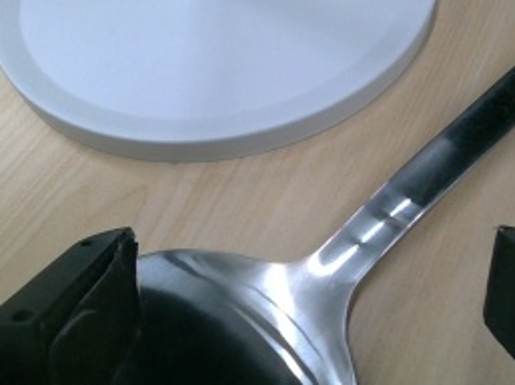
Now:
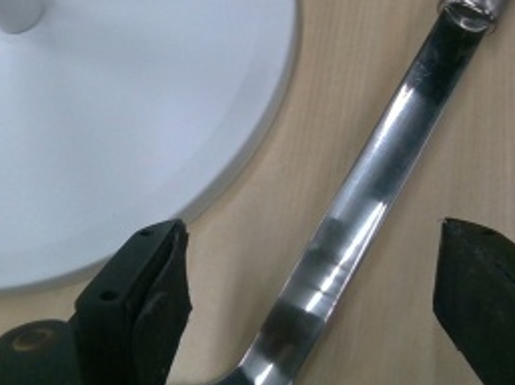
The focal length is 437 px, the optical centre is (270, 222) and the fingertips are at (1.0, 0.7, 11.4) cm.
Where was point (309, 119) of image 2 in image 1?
[424, 88]
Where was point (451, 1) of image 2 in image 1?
out of view
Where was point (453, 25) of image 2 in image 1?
out of view
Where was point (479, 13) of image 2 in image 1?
out of view
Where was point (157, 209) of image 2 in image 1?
[273, 116]
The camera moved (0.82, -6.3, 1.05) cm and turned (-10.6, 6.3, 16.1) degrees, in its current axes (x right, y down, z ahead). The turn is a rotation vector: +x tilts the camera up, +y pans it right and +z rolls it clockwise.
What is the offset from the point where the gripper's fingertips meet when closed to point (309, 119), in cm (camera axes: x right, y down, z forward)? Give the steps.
In image 1: (424, 88)
Lens distortion: small
Without the rotation = (424, 88) rotated by (10.6, -6.3, -16.1) degrees = (326, -35)
Disparity in y = -35 - 119 = -154 px
Pixels from centre = -35 - 222 = -257 px
Depth = (focal length × move down - pixels from centre × move ahead) / disparity = (437 × (-6.3) - (-257) × 1.05) / (-154) = (-2753.1 - (-269.85)) / (-154) = -2483.25 / (-154) = 16.1 cm
Right of the camera = (x - centre x) × depth / focal length = (309 - 270) × 16.1 / 437 = 1.4 cm
Down from the camera = (y - centre y) × depth / focal length = (119 - 222) × 16.1 / 437 = -3.8 cm
From the fingertips = (right, down, depth) - fingertips = (1.4, -3.8, 16.1) - (1.0, 0.7, 11.4) = (0.4, -4.5, 4.7) cm
Is that point where the fingertips would close? no
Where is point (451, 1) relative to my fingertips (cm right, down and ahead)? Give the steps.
In image 1: out of view, so can't triangulate
Depth by eye ≈ 14.9 cm
Right of the camera ≈ 6.2 cm
Down from the camera ≈ -7.7 cm
From the fingertips = (right, down, depth) - fingertips = (6.2, -7.7, 14.9) - (1.0, 0.7, 11.4) = (5.2, -8.4, 3.5) cm
Is that point where the fingertips would close? no
